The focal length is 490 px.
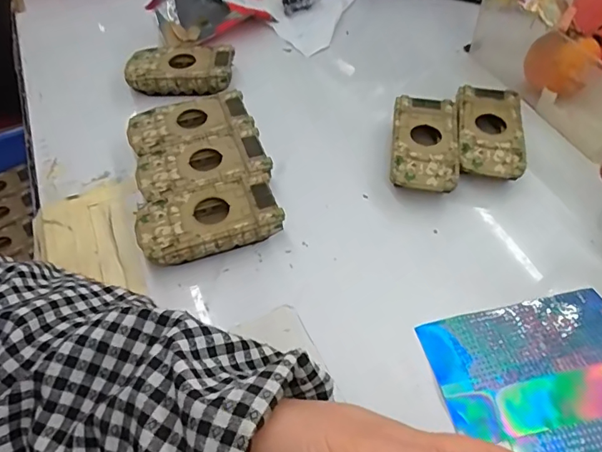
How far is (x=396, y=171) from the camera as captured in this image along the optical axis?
362mm

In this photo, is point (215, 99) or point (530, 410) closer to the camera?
point (530, 410)

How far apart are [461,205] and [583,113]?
5.28 inches

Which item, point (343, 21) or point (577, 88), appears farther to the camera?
point (343, 21)

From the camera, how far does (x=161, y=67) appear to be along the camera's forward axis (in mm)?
441

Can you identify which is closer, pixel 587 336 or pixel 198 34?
pixel 587 336

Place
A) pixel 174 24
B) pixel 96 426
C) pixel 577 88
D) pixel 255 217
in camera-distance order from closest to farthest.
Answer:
pixel 96 426, pixel 255 217, pixel 577 88, pixel 174 24

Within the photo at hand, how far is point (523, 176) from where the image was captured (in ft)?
1.242

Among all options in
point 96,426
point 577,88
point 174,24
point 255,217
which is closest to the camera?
point 96,426

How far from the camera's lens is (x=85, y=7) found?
0.557 meters

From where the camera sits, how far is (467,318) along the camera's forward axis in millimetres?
312

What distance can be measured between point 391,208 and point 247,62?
0.214 metres

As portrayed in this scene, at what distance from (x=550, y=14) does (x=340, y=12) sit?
0.696 feet

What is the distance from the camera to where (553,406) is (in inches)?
10.93

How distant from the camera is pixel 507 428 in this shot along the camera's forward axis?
0.271 meters

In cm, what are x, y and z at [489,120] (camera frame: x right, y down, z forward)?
(15.3, -8.6, 39.6)

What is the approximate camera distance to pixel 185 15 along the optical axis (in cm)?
53.0

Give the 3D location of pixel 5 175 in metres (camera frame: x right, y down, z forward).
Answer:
(-0.408, -0.070, 0.674)

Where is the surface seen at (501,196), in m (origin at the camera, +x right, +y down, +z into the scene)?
(0.153, -0.023, 0.372)

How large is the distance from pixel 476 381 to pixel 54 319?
9.34 inches

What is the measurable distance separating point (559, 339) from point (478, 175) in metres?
0.133

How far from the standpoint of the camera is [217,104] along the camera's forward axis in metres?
0.408

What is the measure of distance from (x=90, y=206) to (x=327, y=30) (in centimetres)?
29.9
